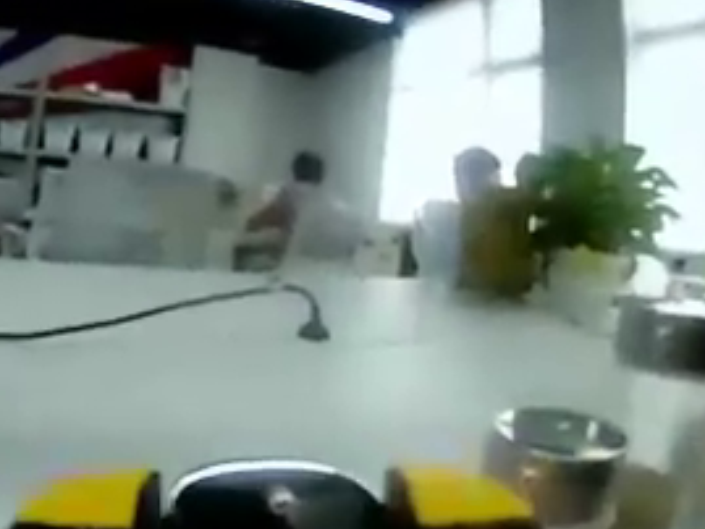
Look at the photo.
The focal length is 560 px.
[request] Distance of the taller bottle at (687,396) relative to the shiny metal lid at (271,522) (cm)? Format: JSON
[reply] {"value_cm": 16.7}
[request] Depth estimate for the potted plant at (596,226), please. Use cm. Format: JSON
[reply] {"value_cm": 99.5}
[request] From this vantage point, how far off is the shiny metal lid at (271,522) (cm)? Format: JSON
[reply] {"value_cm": 9.2}
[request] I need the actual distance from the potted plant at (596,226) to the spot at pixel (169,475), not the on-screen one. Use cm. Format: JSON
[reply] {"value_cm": 94.8}
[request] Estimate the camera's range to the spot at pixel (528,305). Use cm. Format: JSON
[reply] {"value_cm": 114.1}
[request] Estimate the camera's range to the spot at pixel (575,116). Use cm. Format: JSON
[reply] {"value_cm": 293.0}
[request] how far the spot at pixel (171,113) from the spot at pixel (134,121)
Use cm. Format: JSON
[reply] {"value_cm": 37.1}
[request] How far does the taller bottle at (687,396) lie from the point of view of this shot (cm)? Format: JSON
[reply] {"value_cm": 17.8}
